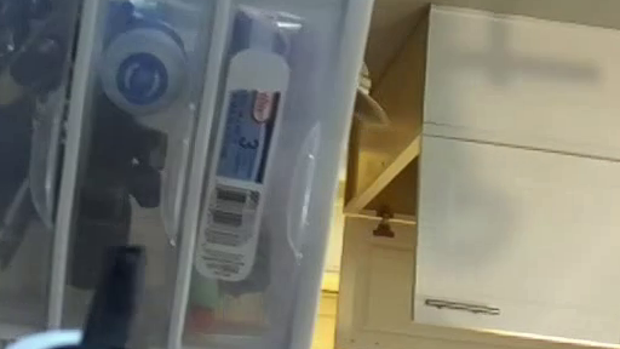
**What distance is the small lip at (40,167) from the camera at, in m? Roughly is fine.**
0.37 m

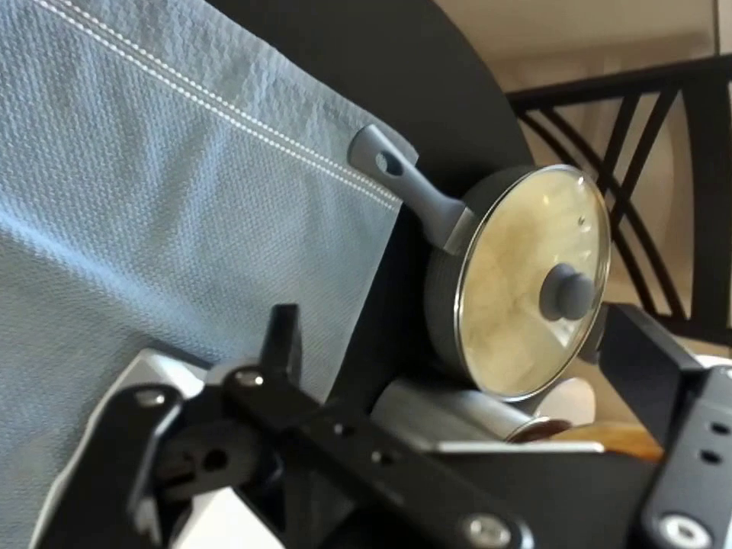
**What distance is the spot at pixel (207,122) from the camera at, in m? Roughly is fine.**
0.41 m

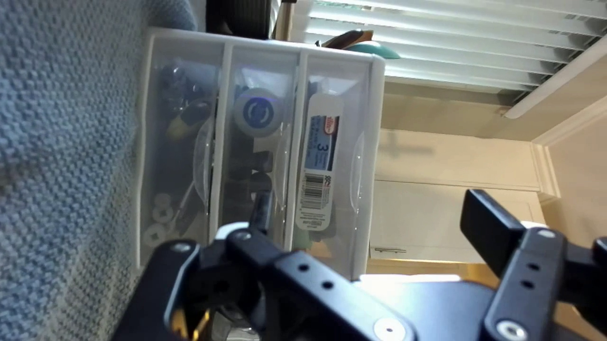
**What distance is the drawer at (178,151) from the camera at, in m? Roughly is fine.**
0.25 m

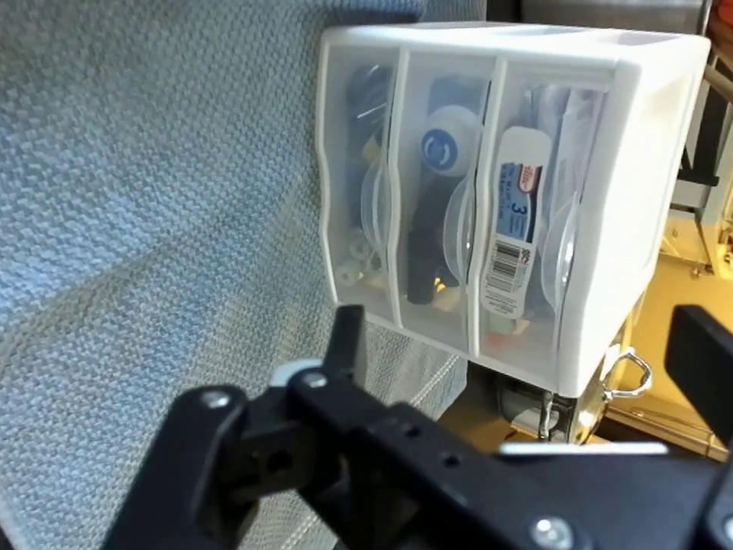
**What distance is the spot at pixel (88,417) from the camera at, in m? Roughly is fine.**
0.26 m

